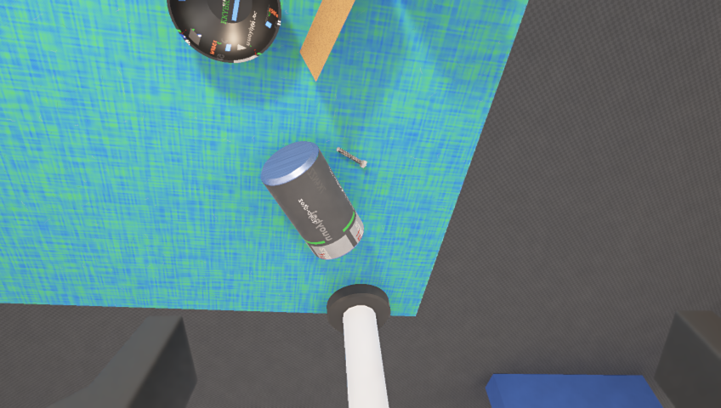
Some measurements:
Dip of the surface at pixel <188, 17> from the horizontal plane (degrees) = 46 degrees
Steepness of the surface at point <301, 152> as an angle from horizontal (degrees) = 90 degrees
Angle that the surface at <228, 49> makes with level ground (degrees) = 51 degrees
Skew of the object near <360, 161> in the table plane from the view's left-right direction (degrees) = 37 degrees
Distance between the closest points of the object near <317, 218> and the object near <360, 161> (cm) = 1.8 centimetres
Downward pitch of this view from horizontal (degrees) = 52 degrees
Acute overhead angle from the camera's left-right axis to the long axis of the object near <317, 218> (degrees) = 66 degrees
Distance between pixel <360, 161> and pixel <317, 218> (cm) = 8.2 centimetres
